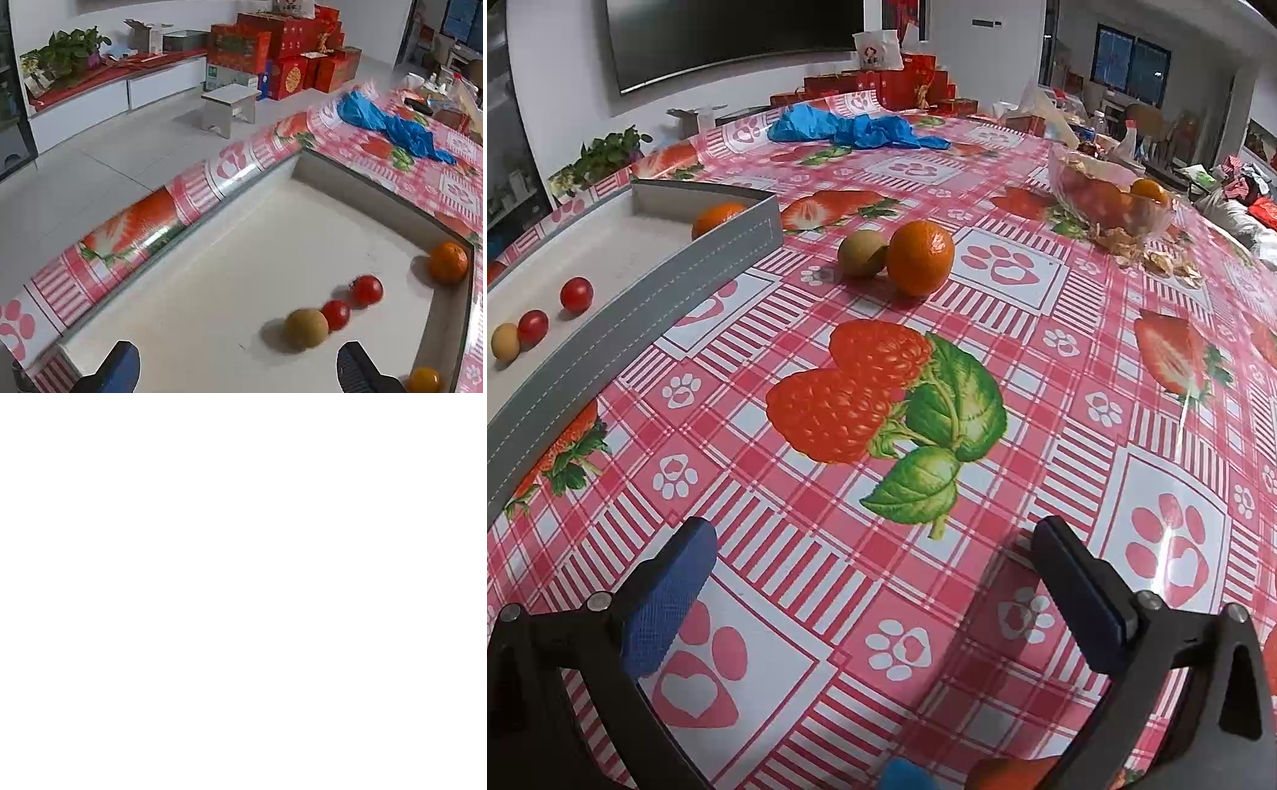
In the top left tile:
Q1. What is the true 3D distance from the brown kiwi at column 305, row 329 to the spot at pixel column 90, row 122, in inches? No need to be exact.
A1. They're about 60in apart.

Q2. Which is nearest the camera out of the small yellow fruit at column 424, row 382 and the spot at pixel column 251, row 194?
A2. the small yellow fruit at column 424, row 382

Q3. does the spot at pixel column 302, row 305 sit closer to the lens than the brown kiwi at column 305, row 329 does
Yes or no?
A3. no

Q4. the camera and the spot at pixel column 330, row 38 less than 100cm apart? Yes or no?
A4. no

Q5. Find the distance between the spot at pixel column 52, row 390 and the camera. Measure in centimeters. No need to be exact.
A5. Around 14cm.

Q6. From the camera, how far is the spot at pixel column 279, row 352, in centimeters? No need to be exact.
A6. Close to 18cm.

